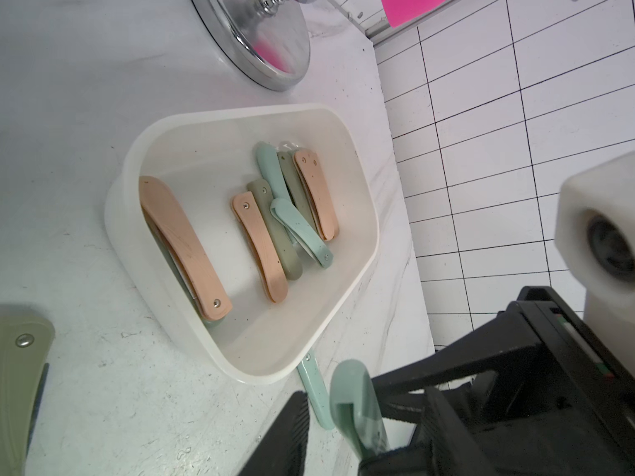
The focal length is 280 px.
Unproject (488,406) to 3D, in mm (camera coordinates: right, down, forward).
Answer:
(80, 74, 120)

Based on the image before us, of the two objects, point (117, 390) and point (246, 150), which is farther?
point (246, 150)

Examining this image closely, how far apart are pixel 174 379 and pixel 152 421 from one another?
0.024 metres

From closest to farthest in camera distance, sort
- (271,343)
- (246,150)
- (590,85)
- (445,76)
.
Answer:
(271,343)
(246,150)
(590,85)
(445,76)

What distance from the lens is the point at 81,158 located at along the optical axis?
0.184m

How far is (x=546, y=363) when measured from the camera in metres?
0.101

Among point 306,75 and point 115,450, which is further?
point 306,75

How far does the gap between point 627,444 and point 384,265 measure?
42.2cm

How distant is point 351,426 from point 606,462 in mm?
77

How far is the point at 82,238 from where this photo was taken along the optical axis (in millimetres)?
179

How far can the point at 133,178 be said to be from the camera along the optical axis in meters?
0.142

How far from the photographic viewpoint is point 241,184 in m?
0.270

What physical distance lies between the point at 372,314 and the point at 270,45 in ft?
1.155

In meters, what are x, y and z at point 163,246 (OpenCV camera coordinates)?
(-0.097, 0.005, 0.195)

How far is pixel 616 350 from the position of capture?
3.58 inches

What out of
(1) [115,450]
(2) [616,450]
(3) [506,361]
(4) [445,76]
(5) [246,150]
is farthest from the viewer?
(4) [445,76]

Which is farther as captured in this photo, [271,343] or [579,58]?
[579,58]

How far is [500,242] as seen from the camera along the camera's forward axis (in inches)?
21.89

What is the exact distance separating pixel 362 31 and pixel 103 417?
680 millimetres

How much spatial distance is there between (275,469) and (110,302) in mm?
165

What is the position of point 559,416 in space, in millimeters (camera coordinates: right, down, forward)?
(83, 57, 84)

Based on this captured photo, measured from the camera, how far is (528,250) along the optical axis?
1.734 ft

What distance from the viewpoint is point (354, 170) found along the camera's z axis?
332 mm
